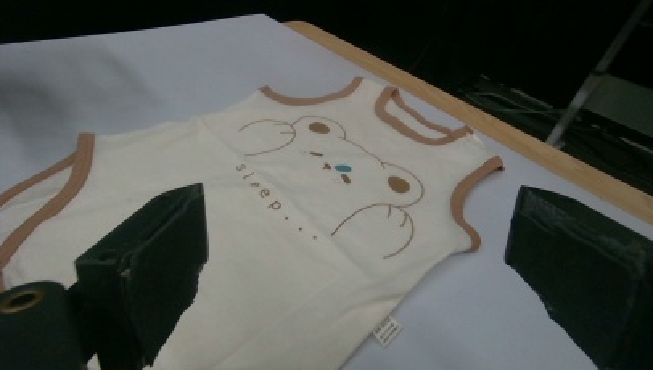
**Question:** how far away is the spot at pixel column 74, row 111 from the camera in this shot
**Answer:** 34.8 centimetres

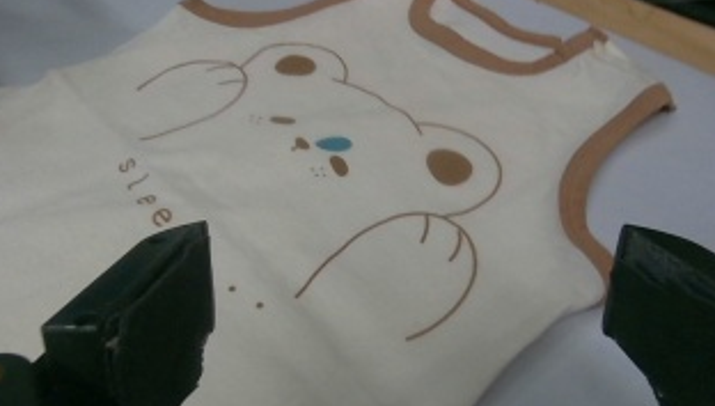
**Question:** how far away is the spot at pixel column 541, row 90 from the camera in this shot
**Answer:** 26.4 centimetres

